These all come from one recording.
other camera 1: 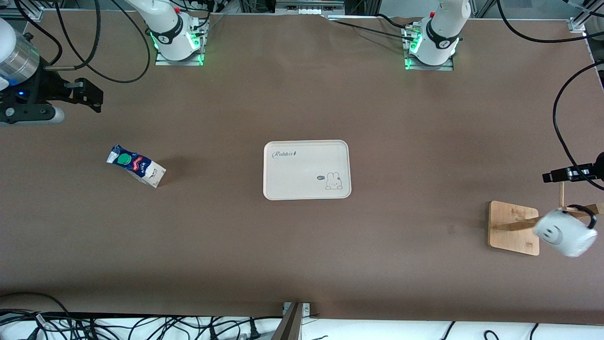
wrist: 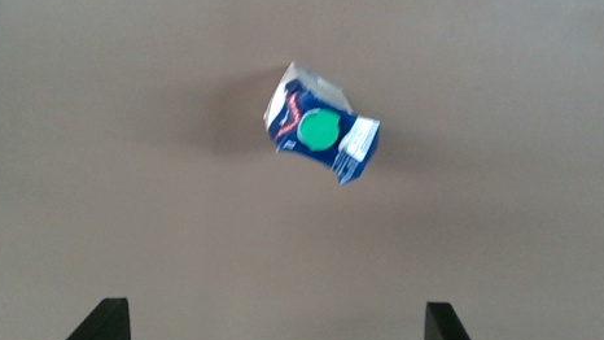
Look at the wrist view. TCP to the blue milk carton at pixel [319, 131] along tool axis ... 27 cm.
